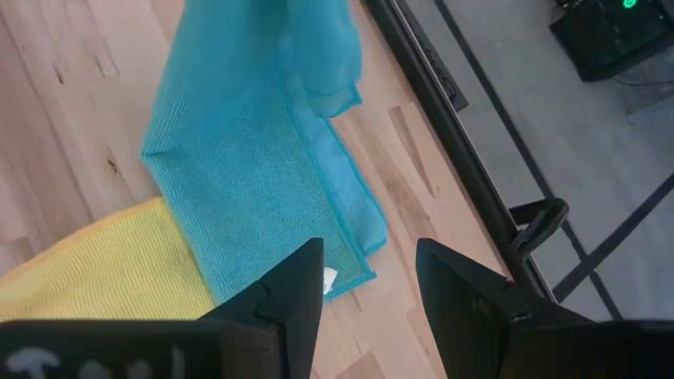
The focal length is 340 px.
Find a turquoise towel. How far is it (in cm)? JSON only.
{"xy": [249, 162], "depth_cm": 28.3}
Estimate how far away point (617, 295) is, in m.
1.72
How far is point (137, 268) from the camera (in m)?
0.22
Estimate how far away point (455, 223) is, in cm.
35.5
